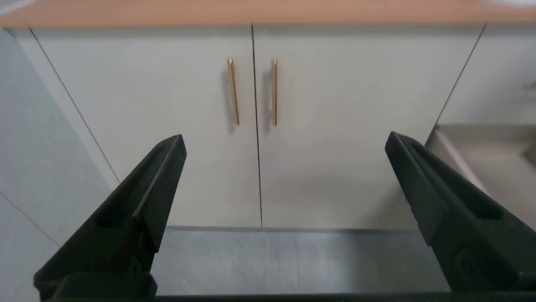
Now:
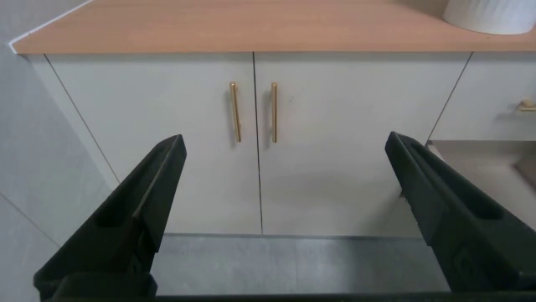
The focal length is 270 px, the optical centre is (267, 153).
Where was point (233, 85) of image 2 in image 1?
[230, 62]
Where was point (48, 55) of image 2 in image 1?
[35, 30]
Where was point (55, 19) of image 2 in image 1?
out of view
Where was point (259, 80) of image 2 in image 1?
[258, 57]
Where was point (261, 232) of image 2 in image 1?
[261, 226]
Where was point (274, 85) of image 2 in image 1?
[274, 62]
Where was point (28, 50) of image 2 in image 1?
[11, 23]
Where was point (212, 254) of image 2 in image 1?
[210, 248]
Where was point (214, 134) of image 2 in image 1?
[212, 118]
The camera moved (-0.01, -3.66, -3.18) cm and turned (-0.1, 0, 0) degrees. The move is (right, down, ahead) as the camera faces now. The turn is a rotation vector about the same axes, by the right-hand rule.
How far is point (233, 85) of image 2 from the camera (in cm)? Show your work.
In image 1: (230, 62)
Lens distortion: small
With the camera's turn undone = (230, 62) rotated by (0.1, 0, 0) degrees = (230, 61)
Disparity in y = 61 - 85 = -24 px
Pixels from centre = 61 - 153 = -92 px
Depth = (focal length * move down - pixels from centre * move ahead) / disparity = (270 * (-3.66) - (-92) * (-3.18)) / (-24) = (-988.2 - 292.56) / (-24) = -1280.76 / (-24) = 53.4 cm
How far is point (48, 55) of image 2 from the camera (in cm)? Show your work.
In image 1: (35, 30)
Lens distortion: small
With the camera's turn undone = (35, 30) rotated by (0.1, 0, 0) degrees = (35, 29)
Disparity in y = 29 - 55 = -26 px
Pixels from centre = 29 - 153 = -124 px
Depth = (focal length * move down - pixels from centre * move ahead) / disparity = (270 * (-3.66) - (-124) * (-3.18)) / (-26) = (-988.2 - 394.32) / (-26) = -1382.52 / (-26) = 53.2 cm
